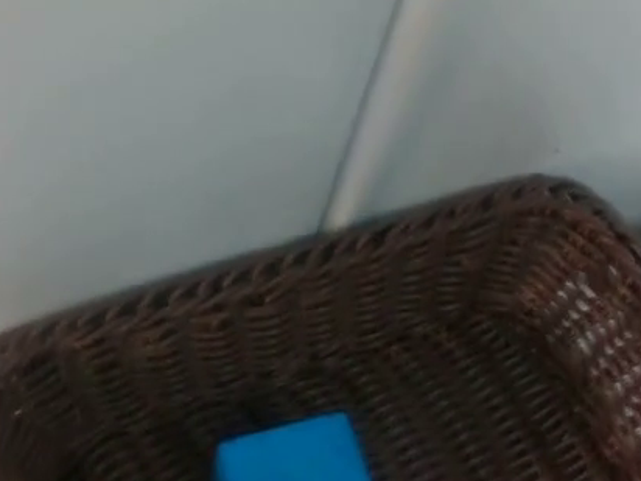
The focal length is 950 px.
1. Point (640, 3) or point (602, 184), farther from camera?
point (602, 184)
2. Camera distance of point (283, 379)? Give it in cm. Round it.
41 cm
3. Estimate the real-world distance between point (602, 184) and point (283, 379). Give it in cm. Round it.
19 cm
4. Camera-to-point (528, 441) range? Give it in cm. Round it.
42 cm
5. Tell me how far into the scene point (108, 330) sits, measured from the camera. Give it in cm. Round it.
35 cm
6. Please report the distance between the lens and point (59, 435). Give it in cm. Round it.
36 cm
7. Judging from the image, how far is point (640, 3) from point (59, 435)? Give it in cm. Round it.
27 cm
